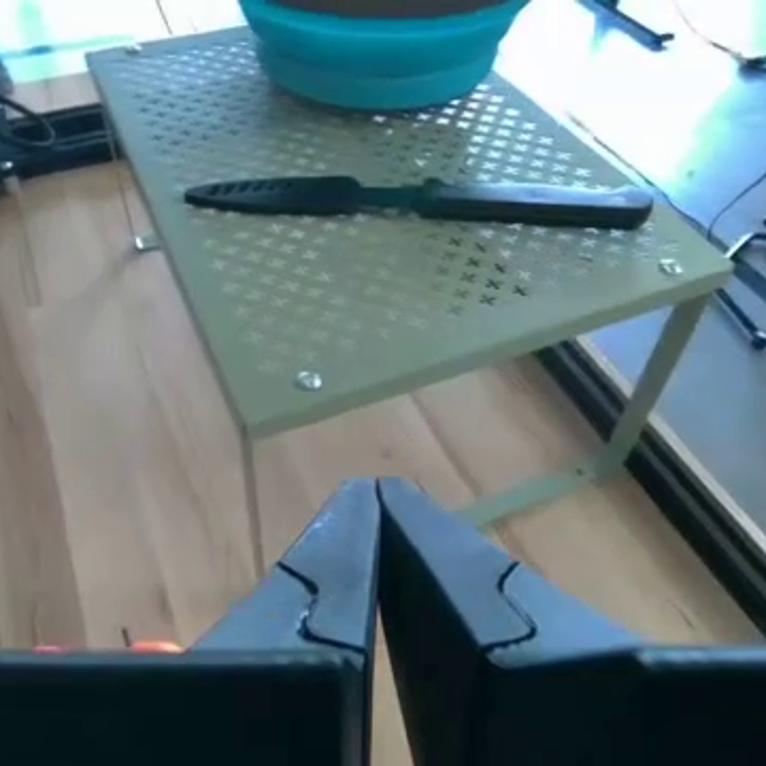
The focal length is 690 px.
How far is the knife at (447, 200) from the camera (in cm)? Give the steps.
Real size ≈ 21.5 cm
Edge pixels: (188, 190), (649, 209)
Size in pixels = sqrt((649 - 188)^2 + (209 - 190)^2) = 461 px
Distance = focal length * real size / size in pixels = 690 * 21.5 / 461 = 32.2 cm
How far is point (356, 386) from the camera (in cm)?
25.8
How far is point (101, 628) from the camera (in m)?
0.346
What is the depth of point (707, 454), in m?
1.457
